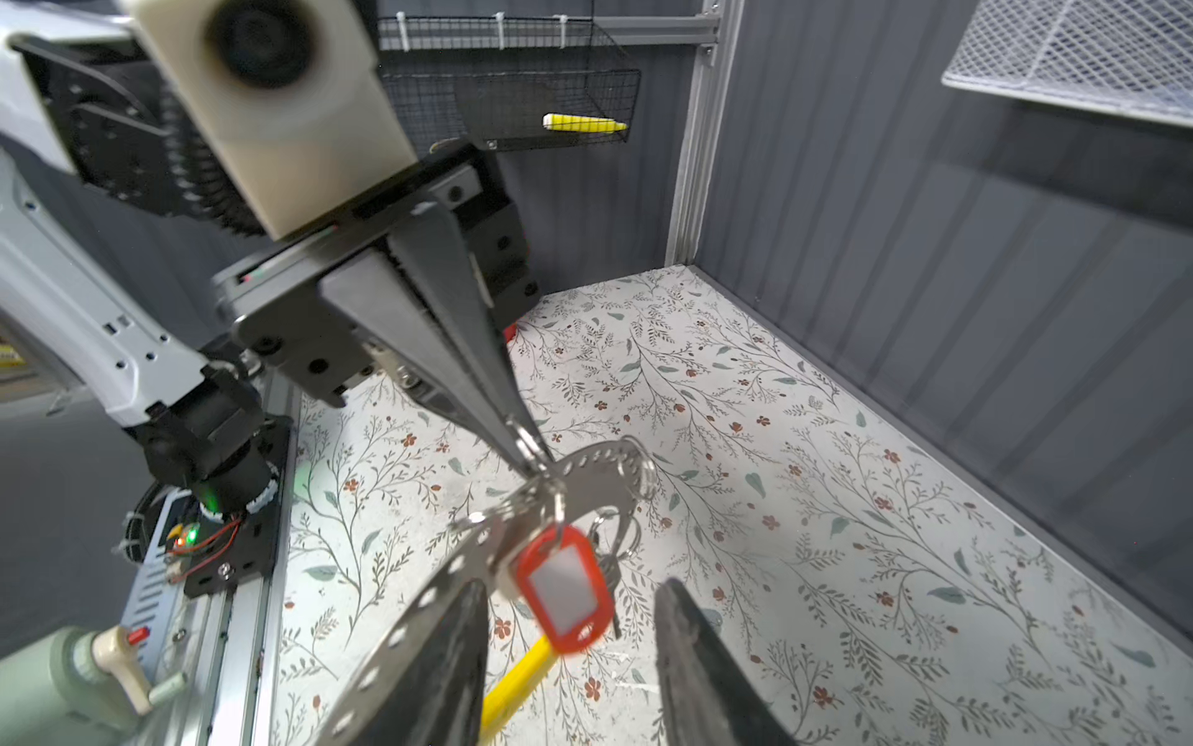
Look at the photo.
Roughly how long would you say the thing at 564,594 is?
Around 3.2 centimetres long.
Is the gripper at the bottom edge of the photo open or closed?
The gripper at the bottom edge is open, with a gap between its two fingers.
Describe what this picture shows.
A robot arm reaches over a white floral-patterned surface and holds a grey strap-like item with metal rings and a red-edged tag, while another gripper's dark fingers are visible at the bottom of the view.
Find the true width of the thing at 564,594.
Approximately 2.1 centimetres.
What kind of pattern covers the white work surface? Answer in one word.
Floral
